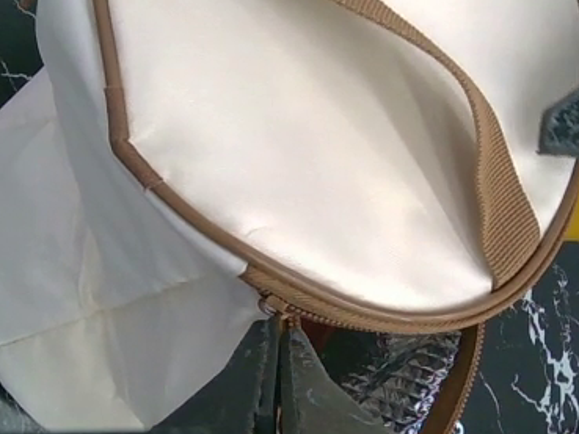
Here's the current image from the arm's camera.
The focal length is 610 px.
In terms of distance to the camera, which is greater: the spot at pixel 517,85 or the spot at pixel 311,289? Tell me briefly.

My answer is the spot at pixel 517,85.

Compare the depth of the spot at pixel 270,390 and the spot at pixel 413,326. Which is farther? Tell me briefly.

Farther: the spot at pixel 413,326

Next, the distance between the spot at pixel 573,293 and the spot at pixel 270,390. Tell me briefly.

They're about 486 millimeters apart.

